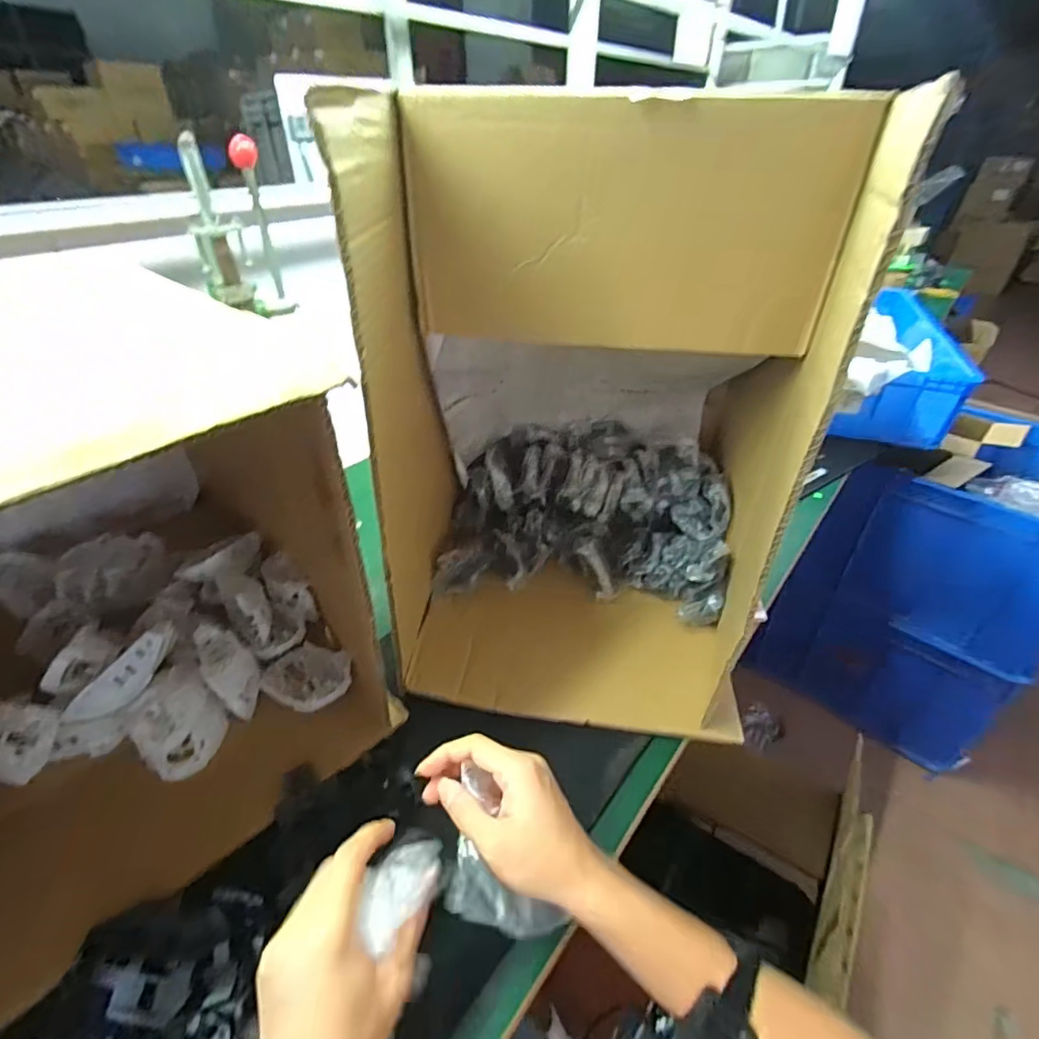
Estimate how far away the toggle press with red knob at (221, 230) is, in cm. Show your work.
Edges: (190, 130), (236, 309)
Physical size ≈ 27.5 cm
Size in the image = √((236 - 190)² + (309 - 130)²) = 185 px
Focal length ≈ 530 px
Distance = focal length × physical size / size in the image = 530 × 27.5 / 185 = 78.8 cm
